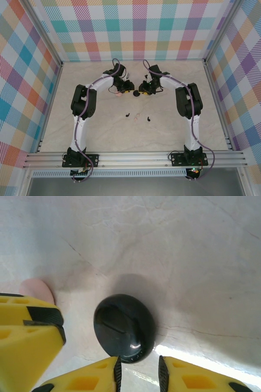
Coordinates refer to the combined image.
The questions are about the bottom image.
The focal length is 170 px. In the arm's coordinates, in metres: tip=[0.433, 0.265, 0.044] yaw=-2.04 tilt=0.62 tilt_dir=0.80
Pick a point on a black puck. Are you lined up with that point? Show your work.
Black puck: pixel (125, 332)
Going straight down, the gripper lands at: (154, 350)
Offset right in the image ≈ -0.017 m
Offset up in the image ≈ 0.012 m
Image right, in the arm's axes = (cos(yaw), sin(yaw)) = (cos(-2.04), sin(-2.04)) = (-0.452, -0.892)
Image up, in the arm's axes = (-sin(yaw), cos(yaw)) = (0.892, -0.452)
Move = offset right × image right + offset up × image up = -0.017 × (-0.452, -0.892) + 0.012 × (0.892, -0.452) = (0.018, 0.010) m
Target = tip + move = (0.433, 0.265) + (0.018, 0.010) = (0.451, 0.275) m
Distance to move = √(0.018² + 0.010²) = 0.021 m
Lined up (within 0.02 m)? 0.021 ≥ 0.02, so no
